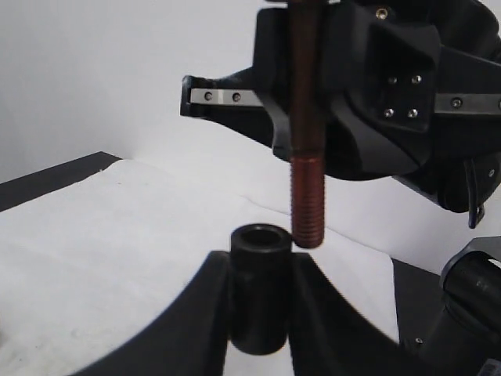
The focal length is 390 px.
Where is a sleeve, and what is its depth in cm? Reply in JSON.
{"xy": [258, 289], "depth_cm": 10.2}
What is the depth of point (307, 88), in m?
0.09
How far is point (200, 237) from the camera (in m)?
0.64
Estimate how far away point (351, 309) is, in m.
0.08
